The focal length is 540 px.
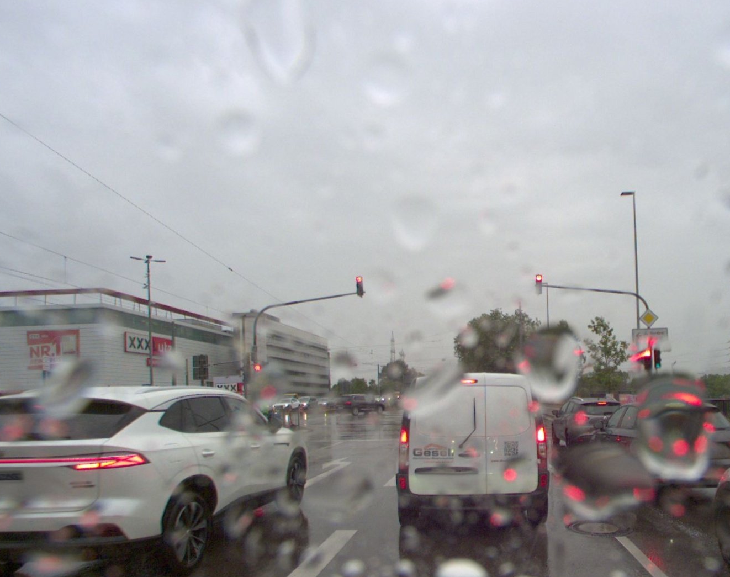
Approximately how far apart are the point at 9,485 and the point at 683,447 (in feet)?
23.1

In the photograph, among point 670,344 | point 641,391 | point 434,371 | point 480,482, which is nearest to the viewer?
point 480,482

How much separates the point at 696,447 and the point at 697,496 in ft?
2.13

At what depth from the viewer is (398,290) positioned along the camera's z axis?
236 inches

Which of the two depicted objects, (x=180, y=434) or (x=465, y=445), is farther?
(x=465, y=445)

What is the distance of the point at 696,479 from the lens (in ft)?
20.1

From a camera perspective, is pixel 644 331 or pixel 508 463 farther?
pixel 644 331

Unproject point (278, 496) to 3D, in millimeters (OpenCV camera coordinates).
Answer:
(-1082, 2552, 6693)

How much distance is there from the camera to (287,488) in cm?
684

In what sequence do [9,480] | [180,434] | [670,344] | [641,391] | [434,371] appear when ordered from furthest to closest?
1. [641,391]
2. [670,344]
3. [434,371]
4. [180,434]
5. [9,480]

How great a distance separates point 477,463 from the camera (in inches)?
216

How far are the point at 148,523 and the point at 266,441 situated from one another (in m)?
2.36

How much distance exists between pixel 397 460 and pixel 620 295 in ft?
63.2

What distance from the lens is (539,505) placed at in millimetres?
5281

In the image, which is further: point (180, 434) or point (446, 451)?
point (446, 451)

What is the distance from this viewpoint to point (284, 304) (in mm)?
24757

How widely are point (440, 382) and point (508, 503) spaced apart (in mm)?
1511

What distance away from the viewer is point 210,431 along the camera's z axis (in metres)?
5.63

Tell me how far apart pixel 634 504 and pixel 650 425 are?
1113mm

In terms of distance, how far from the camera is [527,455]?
214 inches

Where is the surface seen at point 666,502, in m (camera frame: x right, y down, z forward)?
(3.95, 2.72, 6.12)

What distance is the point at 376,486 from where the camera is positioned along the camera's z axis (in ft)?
18.1

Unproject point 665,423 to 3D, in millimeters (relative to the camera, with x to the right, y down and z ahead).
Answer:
(4018, 1719, 6430)
